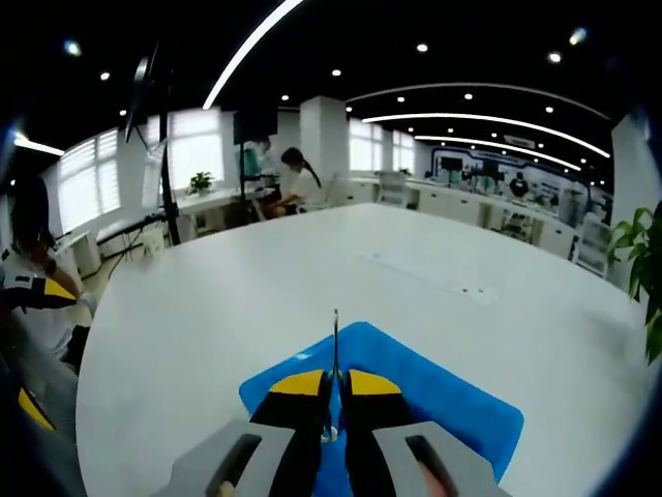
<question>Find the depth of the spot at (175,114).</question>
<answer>The spot at (175,114) sits about 261.1 centimeters away.</answer>
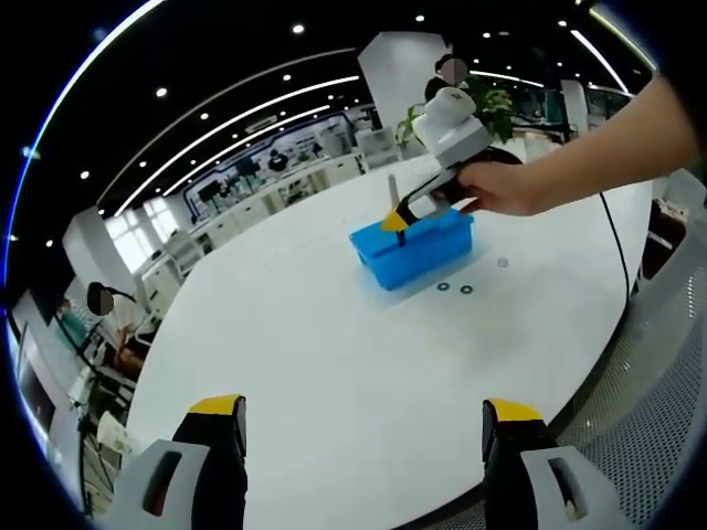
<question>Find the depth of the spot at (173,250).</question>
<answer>The spot at (173,250) sits about 210.7 centimeters away.</answer>
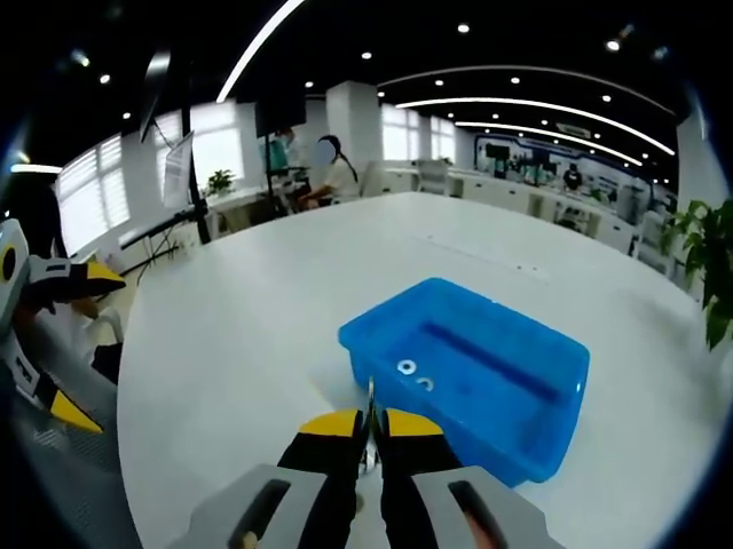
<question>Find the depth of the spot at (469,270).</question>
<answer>The spot at (469,270) sits about 35.6 centimeters away.</answer>
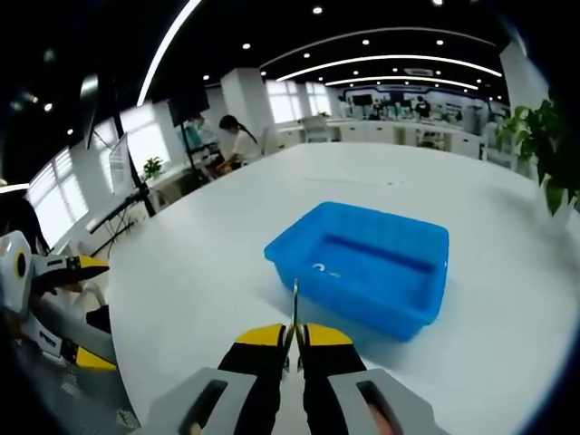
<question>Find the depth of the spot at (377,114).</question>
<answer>The spot at (377,114) sits about 413.6 centimeters away.</answer>
